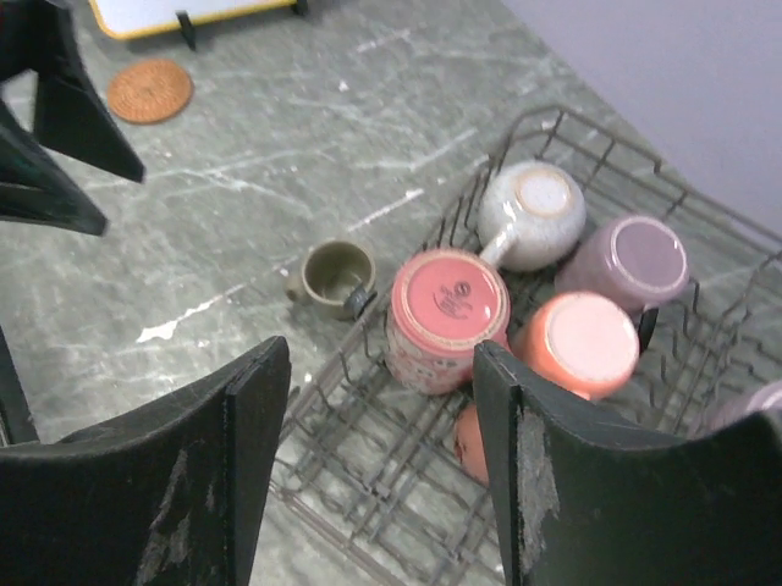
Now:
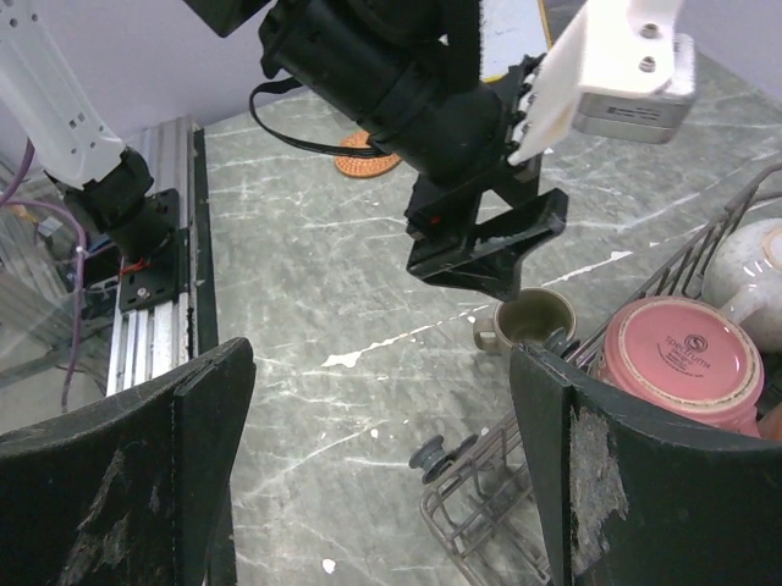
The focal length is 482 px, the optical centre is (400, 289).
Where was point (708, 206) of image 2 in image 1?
[484, 141]
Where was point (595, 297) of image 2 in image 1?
[394, 237]
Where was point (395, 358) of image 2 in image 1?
[213, 322]
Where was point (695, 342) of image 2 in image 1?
[462, 288]
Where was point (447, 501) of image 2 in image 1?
[281, 446]
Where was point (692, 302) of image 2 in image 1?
[458, 252]
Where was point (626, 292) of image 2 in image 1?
[420, 229]
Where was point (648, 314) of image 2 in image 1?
[425, 269]
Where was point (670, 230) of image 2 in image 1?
[454, 166]
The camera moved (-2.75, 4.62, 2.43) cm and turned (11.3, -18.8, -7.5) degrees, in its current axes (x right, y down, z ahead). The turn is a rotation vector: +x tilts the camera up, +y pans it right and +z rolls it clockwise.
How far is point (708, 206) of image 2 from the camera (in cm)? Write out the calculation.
Match in image 1: (484, 141)
Lens distortion: small
Corrected for the turn = (484, 141) rotated by (-11.3, 18.8, 7.5) degrees = (671, 253)
Shift in y = 253 - 206 = 47 px
Pixels from centre = 253 - 289 = -36 px
Depth = (focal length × move down - pixels from centre × move ahead) / shift = (482 × 4.62 - (-36) × 2.43) / 47 = (2226.84 - (-87.48)) / 47 = 2314.32 / 47 = 49.2 cm
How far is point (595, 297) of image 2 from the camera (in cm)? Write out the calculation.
Match in image 1: (394, 237)
Lens distortion: small
Corrected for the turn = (394, 237) rotated by (-11.3, 18.8, 7.5) degrees = (558, 343)
Shift in y = 343 - 297 = 46 px
Pixels from centre = 343 - 289 = 54 px
Depth = (focal length × move down - pixels from centre × move ahead) / shift = (482 × 4.62 - 54 × 2.43) / 46 = (2226.84 - 131.22) / 46 = 2095.62 / 46 = 45.6 cm
